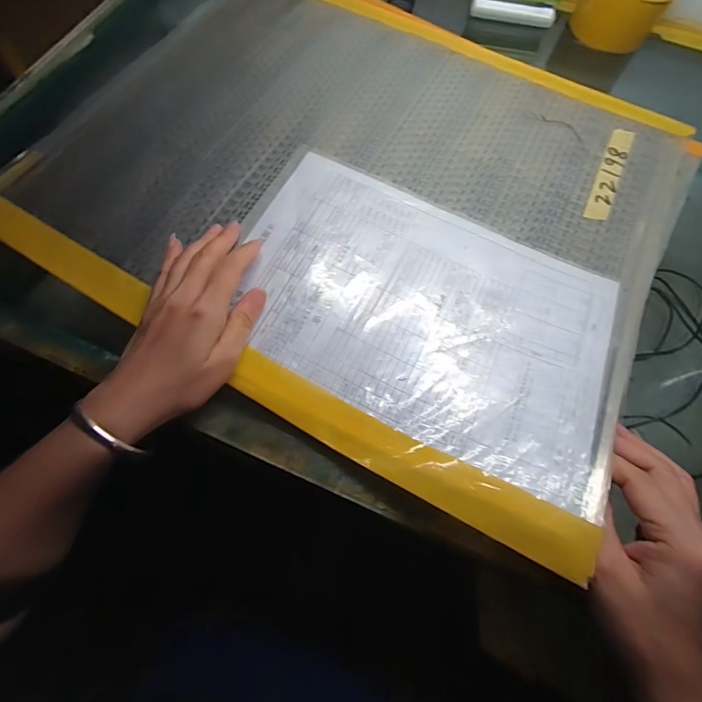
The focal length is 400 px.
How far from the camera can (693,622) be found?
226 mm

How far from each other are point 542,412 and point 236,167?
32.7cm

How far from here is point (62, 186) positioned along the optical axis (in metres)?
0.343

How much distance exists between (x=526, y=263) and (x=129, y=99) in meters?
0.422

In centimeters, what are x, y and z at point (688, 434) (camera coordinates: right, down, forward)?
(40.3, 9.6, 50.0)

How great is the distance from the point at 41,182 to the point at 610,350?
500 mm

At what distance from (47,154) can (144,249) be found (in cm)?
15.7

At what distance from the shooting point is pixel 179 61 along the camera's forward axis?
1.316 ft

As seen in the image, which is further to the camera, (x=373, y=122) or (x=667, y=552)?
(x=373, y=122)

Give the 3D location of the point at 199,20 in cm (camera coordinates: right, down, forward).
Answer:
(-17.5, -38.2, 42.0)

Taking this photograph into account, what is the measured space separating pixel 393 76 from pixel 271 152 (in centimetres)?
16.9

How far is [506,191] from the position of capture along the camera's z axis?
0.363 metres

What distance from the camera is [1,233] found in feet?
1.074

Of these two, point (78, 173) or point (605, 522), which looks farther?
point (78, 173)

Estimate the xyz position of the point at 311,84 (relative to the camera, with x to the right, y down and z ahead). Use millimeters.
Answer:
(-43, -282, 394)

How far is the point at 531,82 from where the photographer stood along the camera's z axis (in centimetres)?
41.1

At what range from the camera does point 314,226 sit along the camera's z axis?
33.7 centimetres

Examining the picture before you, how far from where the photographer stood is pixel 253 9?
16.90 inches

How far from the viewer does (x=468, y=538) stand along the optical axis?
28.3 centimetres

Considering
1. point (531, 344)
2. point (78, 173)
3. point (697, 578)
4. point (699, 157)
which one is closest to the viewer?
point (697, 578)

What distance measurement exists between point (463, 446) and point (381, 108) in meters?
0.332

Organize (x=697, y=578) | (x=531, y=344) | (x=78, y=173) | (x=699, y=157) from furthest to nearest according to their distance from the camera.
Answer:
1. (x=699, y=157)
2. (x=78, y=173)
3. (x=531, y=344)
4. (x=697, y=578)
